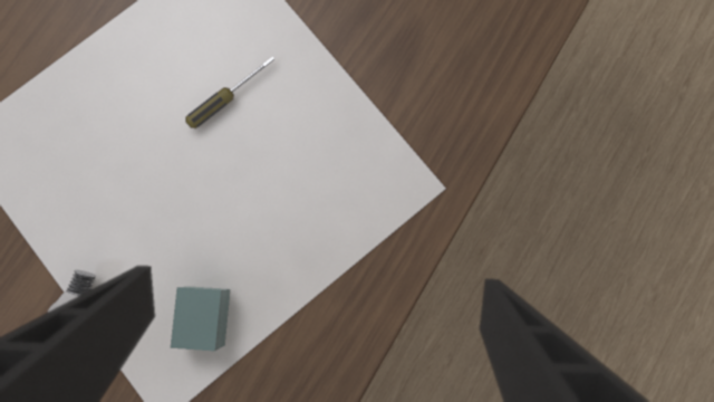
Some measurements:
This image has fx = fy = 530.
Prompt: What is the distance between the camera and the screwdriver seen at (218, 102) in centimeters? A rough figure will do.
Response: 43 centimeters

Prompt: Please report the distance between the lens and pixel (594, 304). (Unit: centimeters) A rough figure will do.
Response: 119 centimeters

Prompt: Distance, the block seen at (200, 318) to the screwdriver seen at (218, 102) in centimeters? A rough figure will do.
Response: 17 centimeters

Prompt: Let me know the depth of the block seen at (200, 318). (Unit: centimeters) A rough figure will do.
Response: 39 centimeters

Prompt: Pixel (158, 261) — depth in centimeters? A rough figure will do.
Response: 42 centimeters

